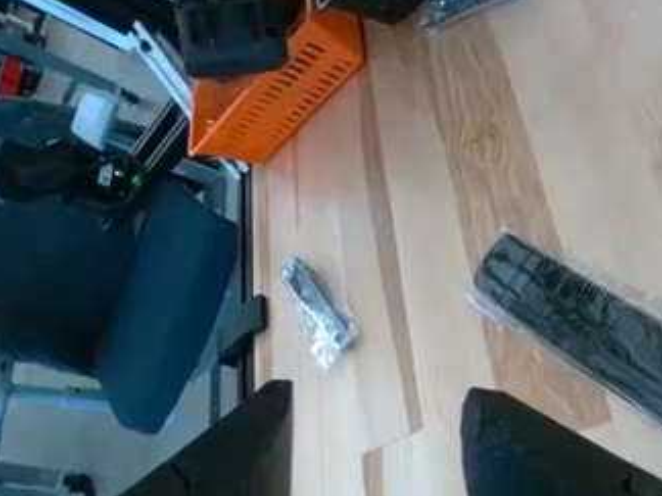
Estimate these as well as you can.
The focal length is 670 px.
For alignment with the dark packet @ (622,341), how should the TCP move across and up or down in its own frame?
The gripper should go 3.9 inches to the right and 1.7 inches down.
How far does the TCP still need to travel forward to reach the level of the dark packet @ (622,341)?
Something like 4.8 inches.
